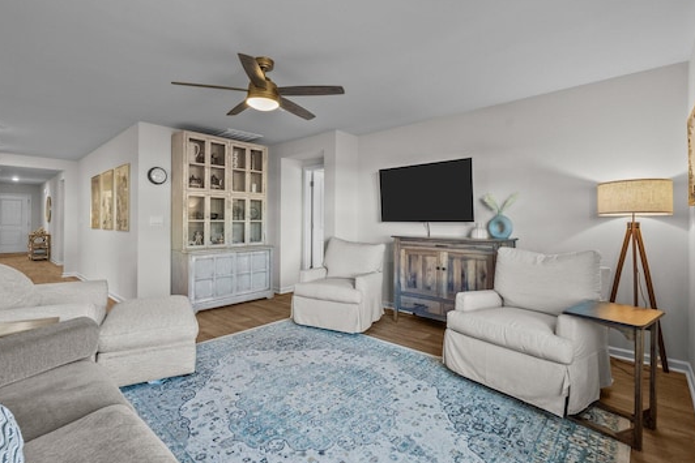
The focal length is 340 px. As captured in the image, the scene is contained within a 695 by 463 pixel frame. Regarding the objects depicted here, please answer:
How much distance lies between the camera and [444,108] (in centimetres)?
381

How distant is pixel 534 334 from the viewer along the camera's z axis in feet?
7.25

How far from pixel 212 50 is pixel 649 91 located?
3479 mm

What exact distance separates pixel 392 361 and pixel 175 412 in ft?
5.25

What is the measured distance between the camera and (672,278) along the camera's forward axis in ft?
9.49

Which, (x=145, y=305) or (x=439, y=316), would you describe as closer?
(x=145, y=305)

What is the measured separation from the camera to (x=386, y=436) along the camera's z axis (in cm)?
190

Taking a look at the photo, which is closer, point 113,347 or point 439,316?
point 113,347

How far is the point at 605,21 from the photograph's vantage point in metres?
2.17

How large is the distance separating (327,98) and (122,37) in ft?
5.83

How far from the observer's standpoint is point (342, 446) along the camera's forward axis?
180cm

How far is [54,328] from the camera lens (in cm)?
167

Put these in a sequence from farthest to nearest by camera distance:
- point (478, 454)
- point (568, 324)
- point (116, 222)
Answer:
point (116, 222), point (568, 324), point (478, 454)

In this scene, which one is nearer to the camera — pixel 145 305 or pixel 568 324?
pixel 568 324

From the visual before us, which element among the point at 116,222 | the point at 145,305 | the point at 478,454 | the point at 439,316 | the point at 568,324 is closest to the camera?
the point at 478,454

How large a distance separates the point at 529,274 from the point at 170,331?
2679 mm

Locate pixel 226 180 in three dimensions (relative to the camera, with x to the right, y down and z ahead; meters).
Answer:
(-1.71, -0.72, 4.67)

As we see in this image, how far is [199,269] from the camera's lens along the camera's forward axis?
13.8 ft

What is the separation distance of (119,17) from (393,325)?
11.6ft

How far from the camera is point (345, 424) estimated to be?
1.99 m

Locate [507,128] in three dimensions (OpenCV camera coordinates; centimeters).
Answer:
(166, -109, 366)

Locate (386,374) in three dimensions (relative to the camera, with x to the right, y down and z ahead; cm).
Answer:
(27, 106, 261)

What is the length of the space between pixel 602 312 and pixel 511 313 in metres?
0.55
